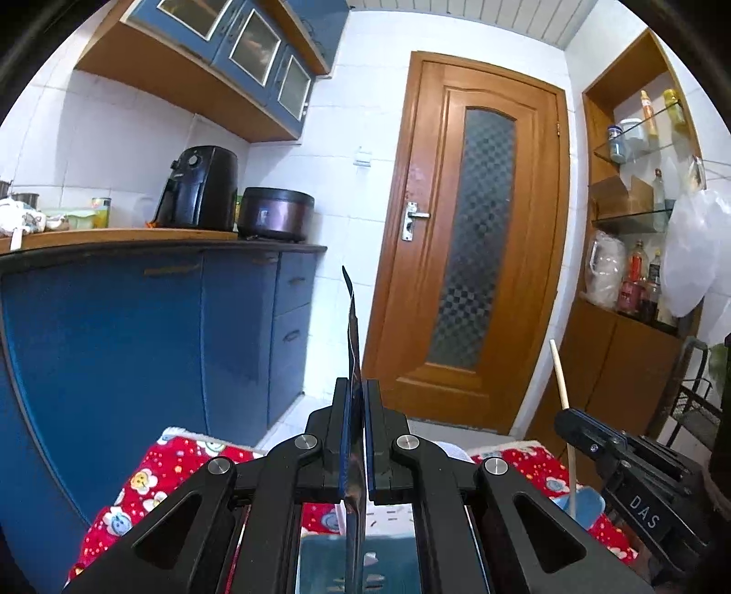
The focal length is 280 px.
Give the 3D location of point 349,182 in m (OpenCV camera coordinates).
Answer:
(-0.046, -0.602, 1.211)

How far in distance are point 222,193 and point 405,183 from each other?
77.9 centimetres

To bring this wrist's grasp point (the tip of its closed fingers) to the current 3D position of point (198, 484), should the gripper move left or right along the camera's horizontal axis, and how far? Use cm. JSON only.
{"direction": "left", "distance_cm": 3.9}

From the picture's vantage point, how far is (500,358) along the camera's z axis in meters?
1.23

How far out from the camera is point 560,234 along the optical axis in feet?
3.45

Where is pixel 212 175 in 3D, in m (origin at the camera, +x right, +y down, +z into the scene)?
(-0.437, -0.408, 0.685)

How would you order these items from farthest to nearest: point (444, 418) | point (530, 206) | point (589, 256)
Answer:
point (444, 418) > point (530, 206) > point (589, 256)

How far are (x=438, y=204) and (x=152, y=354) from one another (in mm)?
1183

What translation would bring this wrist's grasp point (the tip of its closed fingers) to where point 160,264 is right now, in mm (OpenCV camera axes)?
(-369, -124, 292)

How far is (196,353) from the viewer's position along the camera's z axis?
0.58 m

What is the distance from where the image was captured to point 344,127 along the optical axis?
1.15 metres

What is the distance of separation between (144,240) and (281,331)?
723 millimetres

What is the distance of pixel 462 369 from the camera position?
1287 mm

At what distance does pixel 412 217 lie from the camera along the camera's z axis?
1.19 metres

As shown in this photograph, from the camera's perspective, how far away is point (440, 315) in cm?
125.7

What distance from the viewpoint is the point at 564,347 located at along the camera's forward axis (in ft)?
3.26

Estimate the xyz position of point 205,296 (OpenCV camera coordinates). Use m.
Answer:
(-0.357, -0.038, 0.584)

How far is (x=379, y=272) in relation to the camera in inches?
49.68

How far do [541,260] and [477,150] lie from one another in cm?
58.9

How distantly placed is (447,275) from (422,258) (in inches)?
5.30

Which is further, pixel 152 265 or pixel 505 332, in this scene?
pixel 505 332

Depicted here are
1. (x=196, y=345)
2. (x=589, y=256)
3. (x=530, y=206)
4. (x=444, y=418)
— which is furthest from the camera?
(x=444, y=418)

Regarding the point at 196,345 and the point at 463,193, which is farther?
the point at 463,193

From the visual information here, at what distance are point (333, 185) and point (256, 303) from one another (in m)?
0.72

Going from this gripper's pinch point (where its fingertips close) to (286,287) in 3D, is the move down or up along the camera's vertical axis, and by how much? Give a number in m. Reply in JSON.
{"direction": "up", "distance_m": 0.131}

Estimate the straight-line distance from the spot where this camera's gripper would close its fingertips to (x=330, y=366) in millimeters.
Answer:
1308
